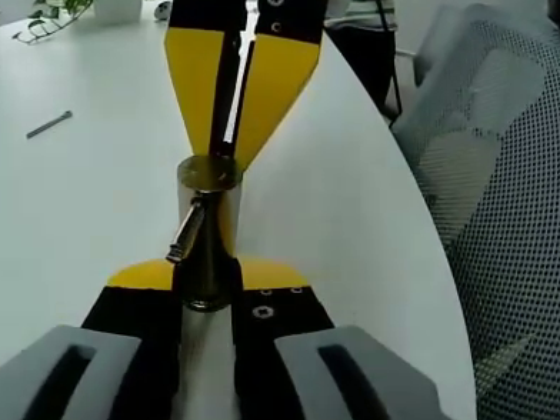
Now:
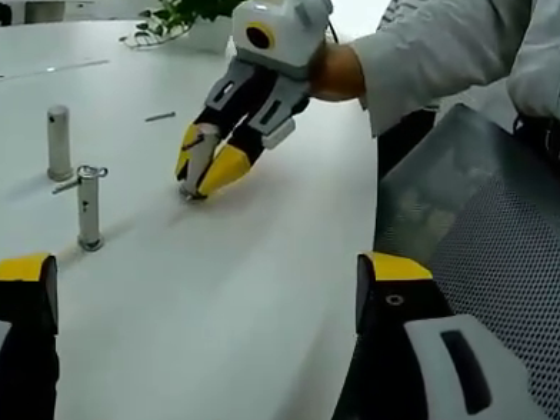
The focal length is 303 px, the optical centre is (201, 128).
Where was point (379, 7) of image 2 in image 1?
out of view
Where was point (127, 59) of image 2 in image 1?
[23, 57]
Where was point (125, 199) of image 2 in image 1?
out of view
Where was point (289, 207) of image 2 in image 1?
[296, 234]
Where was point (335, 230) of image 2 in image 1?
[383, 249]
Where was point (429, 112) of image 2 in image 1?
[387, 32]
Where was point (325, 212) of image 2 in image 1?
[353, 217]
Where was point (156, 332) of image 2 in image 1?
out of view
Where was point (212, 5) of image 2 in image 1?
out of view
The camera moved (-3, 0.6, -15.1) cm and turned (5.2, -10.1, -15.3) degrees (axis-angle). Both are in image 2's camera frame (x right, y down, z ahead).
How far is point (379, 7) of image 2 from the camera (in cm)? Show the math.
Same point in image 1: out of view, so can't triangulate
Depth by eye ≈ 199.8 cm
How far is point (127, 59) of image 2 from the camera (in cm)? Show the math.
Same point in image 1: (23, 57)
Lens distortion: too large to triangulate
Depth by eye ≈ 69.9 cm
